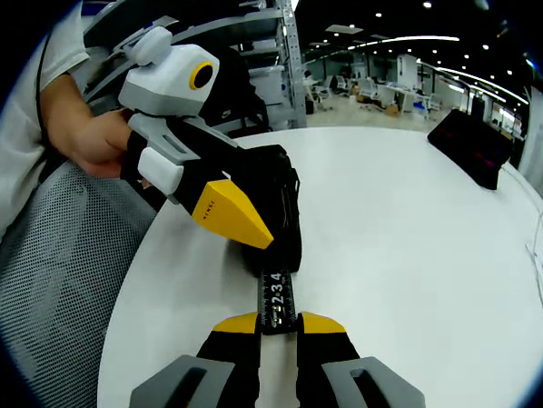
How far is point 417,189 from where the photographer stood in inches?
8.36

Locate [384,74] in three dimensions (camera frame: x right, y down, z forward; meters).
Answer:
(3.201, -3.880, 3.919)

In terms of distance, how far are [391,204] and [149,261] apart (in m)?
0.30

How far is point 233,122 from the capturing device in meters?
0.96

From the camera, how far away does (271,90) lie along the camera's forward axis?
1.04 meters

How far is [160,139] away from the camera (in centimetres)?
10.7

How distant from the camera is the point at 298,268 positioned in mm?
150

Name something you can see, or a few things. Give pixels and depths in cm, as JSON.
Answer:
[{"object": "case", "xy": [281, 205], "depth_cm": 13.9}, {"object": "numbered blade", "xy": [277, 300], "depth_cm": 11.4}]

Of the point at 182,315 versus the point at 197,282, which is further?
the point at 197,282

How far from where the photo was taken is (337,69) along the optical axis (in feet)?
14.36

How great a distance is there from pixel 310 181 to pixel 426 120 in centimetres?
445.7

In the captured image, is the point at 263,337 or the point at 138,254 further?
the point at 138,254

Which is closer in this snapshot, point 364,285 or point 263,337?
point 263,337

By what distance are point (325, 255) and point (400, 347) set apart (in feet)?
0.35

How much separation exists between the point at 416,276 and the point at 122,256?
1.142ft

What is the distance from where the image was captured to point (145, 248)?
8.19 inches

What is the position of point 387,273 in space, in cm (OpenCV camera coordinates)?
(9.8, 5.8, 13.4)

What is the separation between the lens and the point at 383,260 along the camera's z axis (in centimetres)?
14.5
